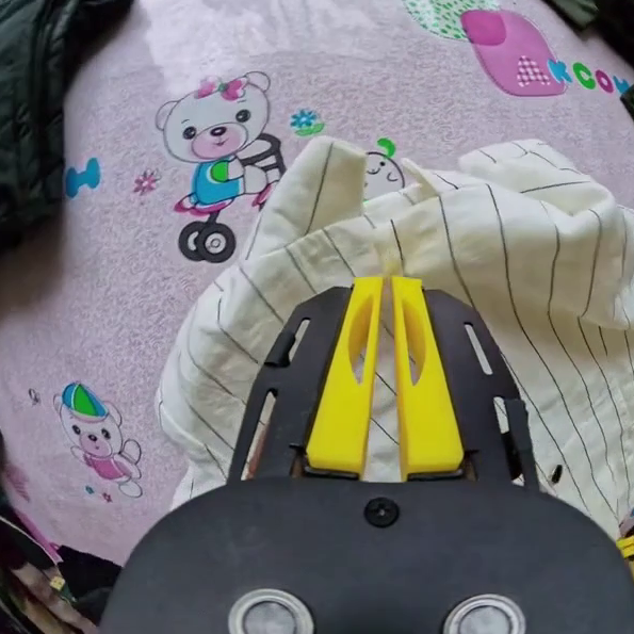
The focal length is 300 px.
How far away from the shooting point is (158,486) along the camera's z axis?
0.792 ft

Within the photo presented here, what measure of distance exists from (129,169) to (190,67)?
9.7cm

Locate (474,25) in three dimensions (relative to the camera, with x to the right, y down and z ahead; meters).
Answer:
(0.133, -0.272, 0.165)

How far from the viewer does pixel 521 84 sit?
175 mm

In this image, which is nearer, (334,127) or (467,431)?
(467,431)

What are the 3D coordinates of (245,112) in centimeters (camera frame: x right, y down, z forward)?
(-6.0, -15.0, 19.1)

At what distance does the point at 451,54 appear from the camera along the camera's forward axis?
17.4 cm

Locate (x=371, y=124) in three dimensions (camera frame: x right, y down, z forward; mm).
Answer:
(36, -142, 190)

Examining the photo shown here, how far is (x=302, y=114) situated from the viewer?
190mm

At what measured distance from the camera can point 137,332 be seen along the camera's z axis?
220mm

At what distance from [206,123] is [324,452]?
0.767ft

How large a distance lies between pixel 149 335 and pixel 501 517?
0.797ft

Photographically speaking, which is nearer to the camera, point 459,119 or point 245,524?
point 245,524

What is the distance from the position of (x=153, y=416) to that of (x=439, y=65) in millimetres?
373

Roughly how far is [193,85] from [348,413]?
10.24 inches

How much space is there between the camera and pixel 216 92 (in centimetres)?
18.9

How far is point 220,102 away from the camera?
19.0cm

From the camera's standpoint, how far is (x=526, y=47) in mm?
165

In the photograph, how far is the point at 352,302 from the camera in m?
0.107

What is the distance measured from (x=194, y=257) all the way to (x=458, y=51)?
0.914ft
